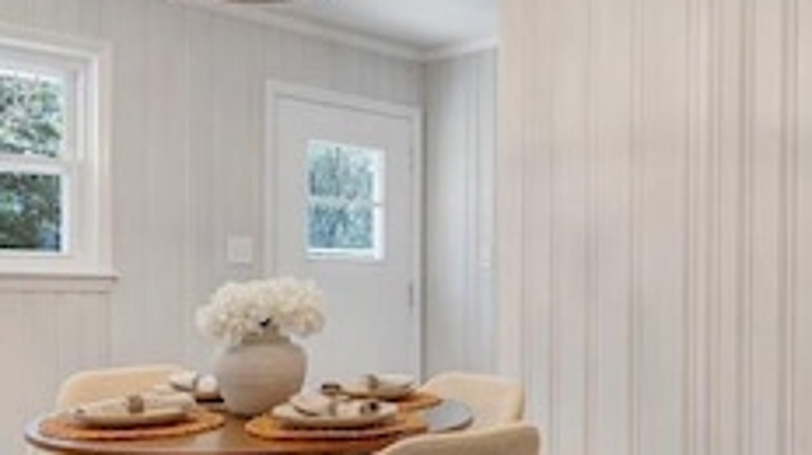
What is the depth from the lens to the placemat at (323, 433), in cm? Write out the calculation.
Opposite edges: (244, 429), (425, 426)
Real span parallel to the image plane ~ 35.6 cm
Span in the image = sqrt((425 - 244)**2 + (429 - 426)**2) = 181 px
Focal length ~ 950 px
Depth = focal length * real span / span in the image = 950 * 35.6 / 181 = 186.9 cm
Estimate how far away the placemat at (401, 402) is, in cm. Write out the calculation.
Opposite edges: (333, 396), (425, 390)
Real span parallel to the image plane ~ 22.8 cm
Span in the image = sqrt((425 - 333)**2 + (396 - 390)**2) = 92 px
Depth = focal length * real span / span in the image = 950 * 22.8 / 92 = 235.4 cm
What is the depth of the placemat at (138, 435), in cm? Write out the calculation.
Opposite edges: (28, 431), (223, 424)
Real span parallel to the image plane ~ 38.7 cm
Span in the image = sqrt((223 - 28)**2 + (431 - 424)**2) = 195 px
Depth = focal length * real span / span in the image = 950 * 38.7 / 195 = 188.5 cm
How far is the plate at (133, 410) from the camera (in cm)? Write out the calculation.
Opposite edges: (71, 416), (198, 407)
Real span parallel to the image plane ~ 26.1 cm
Span in the image = sqrt((198 - 71)**2 + (416 - 407)**2) = 127 px
Depth = focal length * real span / span in the image = 950 * 26.1 / 127 = 195.2 cm
